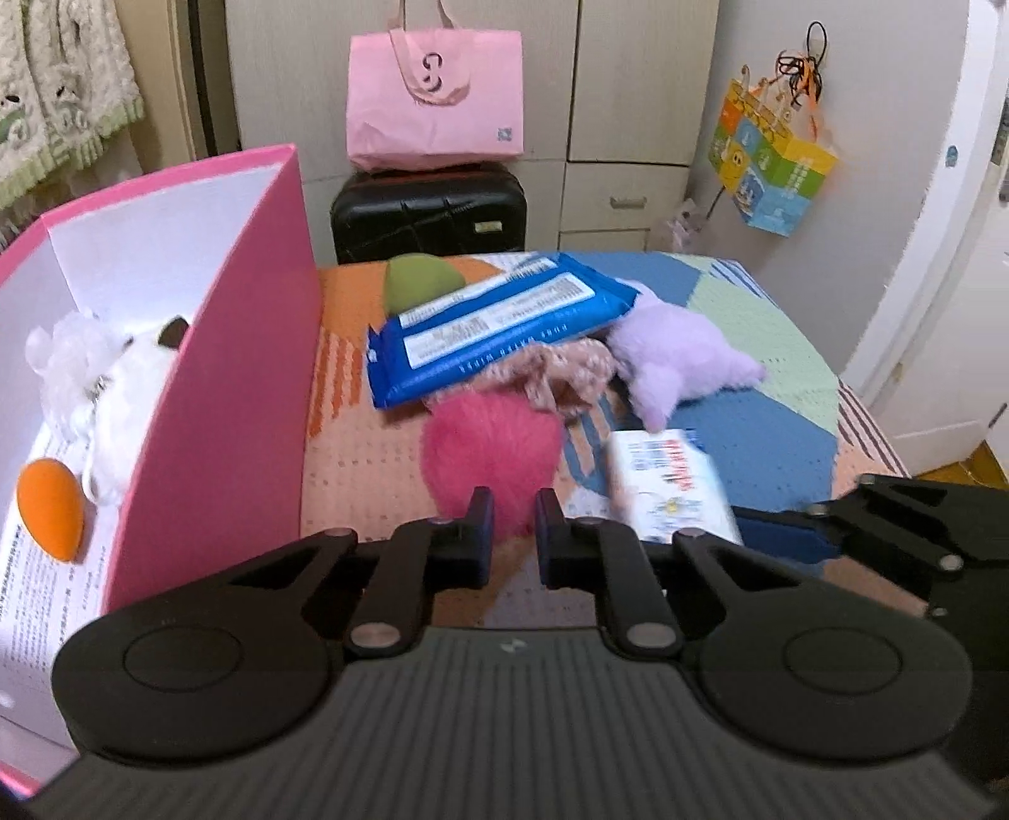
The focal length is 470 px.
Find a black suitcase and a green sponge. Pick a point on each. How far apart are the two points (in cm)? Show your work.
Black suitcase: pixel (467, 209), depth ≈ 76.7 cm
Green sponge: pixel (415, 277), depth ≈ 25.8 cm
Gap across the image ≈ 24.6 cm
Depth gap = 76.7 - 25.8 = 50.9 cm
Straight-line distance = √(gap across the image² + depth gap²) = √(24.6² + 50.9²) = 56.5 cm
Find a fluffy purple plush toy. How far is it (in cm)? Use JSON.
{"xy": [670, 354], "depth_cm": 21.5}
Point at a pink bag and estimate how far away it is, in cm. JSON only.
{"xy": [432, 98], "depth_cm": 70.4}
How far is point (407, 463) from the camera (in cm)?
20.8
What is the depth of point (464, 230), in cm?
78.8
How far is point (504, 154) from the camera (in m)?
0.766
